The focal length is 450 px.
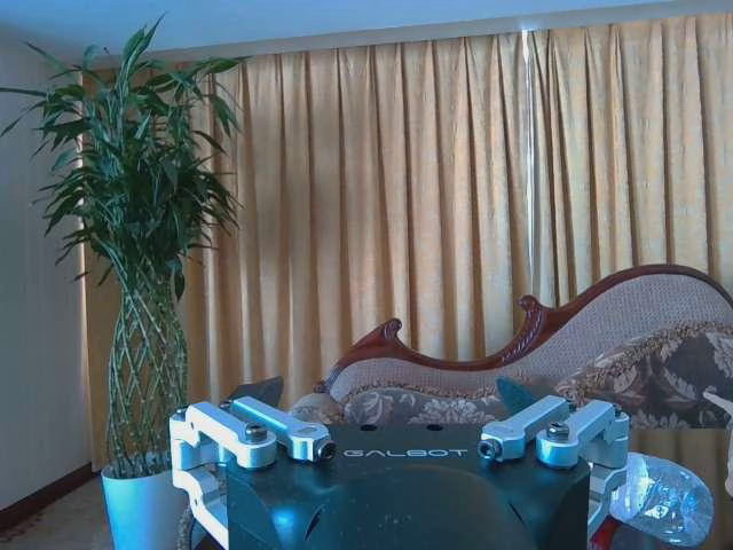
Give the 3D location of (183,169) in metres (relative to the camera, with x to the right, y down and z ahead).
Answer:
(-0.755, -0.459, 1.838)

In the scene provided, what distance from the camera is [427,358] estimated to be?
186.7 centimetres

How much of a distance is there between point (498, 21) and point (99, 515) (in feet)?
10.117

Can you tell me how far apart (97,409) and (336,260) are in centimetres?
161.2

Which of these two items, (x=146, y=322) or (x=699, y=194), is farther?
(x=699, y=194)

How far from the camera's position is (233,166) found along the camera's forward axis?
8.247ft

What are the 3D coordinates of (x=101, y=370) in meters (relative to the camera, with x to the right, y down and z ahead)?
(-1.476, 0.496, 2.476)

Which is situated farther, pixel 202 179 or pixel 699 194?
pixel 699 194

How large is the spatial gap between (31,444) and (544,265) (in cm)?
271.7

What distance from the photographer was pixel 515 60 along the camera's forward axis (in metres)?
2.353

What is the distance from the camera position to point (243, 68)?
2.502 metres

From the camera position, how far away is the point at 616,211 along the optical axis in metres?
2.331

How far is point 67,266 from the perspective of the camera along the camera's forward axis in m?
2.418

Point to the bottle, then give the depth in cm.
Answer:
(664, 497), 37.8 cm

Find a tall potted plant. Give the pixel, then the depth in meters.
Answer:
(139, 287), 1.813 meters

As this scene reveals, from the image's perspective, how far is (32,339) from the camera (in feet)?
7.287

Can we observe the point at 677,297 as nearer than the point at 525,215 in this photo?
Yes

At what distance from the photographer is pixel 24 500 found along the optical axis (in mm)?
2141

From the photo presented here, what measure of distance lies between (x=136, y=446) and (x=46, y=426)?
33.06 inches
